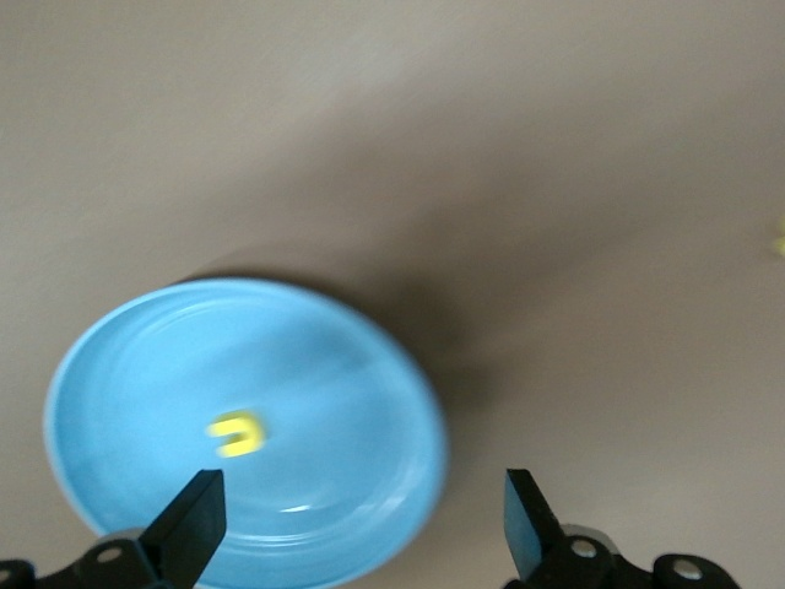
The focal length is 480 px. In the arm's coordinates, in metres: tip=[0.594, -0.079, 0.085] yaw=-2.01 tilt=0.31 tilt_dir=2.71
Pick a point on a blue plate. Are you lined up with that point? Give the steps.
Blue plate: at (356, 368)
Where the gripper would land: (374, 365)
Gap right in the picture: about -0.010 m
Gap up in the picture: about -0.005 m
Picture right, in the arm's axes = (cos(yaw), sin(yaw)) = (cos(-2.01), sin(-2.01)) = (-0.425, -0.905)
Picture up, in the arm's axes = (-sin(yaw), cos(yaw)) = (0.905, -0.425)
Move = gap right * picture right + gap up * picture up = -0.010 * (-0.425, -0.905) + (-0.005) * (0.905, -0.425) = (0.000, 0.011) m
New position = tip + move = (0.594, -0.079) + (0.000, 0.011) = (0.594, -0.068) m
Distance to move = sqrt(0.000^2 + 0.011^2) = 0.011 m
Lined up (within 0.02 m)? 0.011 < 0.02, so yes
